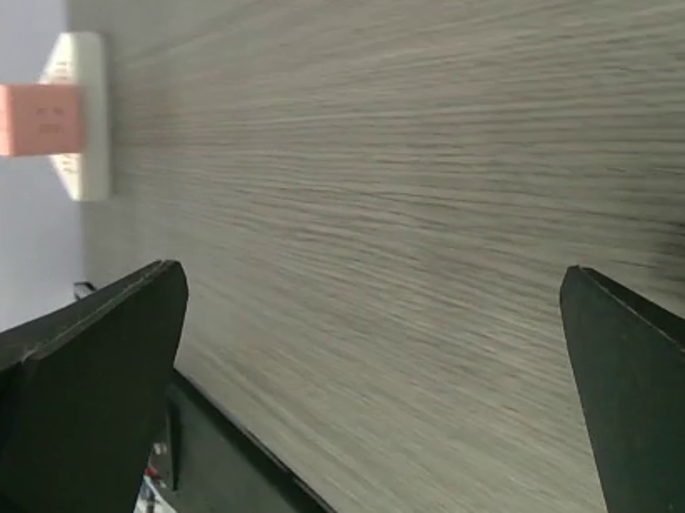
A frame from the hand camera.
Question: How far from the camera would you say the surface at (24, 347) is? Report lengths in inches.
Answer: 3.8

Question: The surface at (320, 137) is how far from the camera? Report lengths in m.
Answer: 0.272

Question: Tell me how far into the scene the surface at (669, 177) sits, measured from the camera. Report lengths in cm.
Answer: 14.2

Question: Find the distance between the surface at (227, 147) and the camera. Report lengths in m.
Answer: 0.361

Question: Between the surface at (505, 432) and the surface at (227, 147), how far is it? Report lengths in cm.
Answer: 22.7

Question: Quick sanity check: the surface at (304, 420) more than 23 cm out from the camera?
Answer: yes

